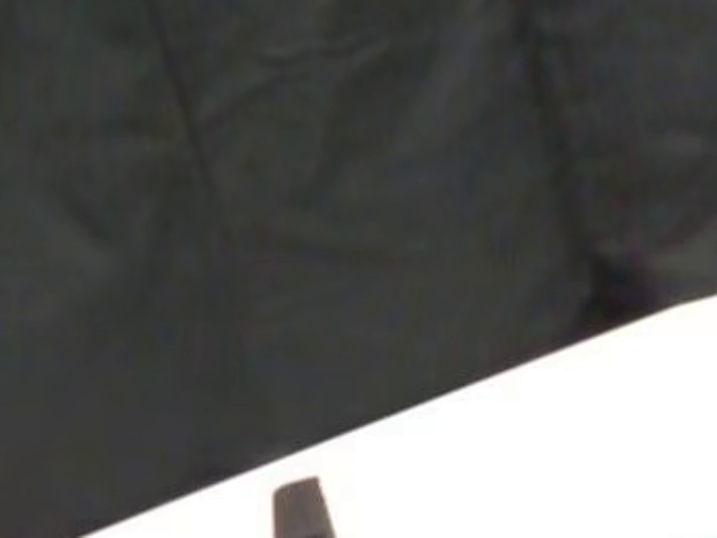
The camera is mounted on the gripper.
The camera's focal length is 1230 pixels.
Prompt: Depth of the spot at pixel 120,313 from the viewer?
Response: 538 mm

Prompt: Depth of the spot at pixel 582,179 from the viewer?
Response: 612 mm

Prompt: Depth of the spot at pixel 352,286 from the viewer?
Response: 571 mm

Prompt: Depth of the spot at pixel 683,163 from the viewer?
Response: 602 mm

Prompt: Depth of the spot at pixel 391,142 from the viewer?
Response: 559 mm

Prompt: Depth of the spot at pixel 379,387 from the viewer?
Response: 591 mm

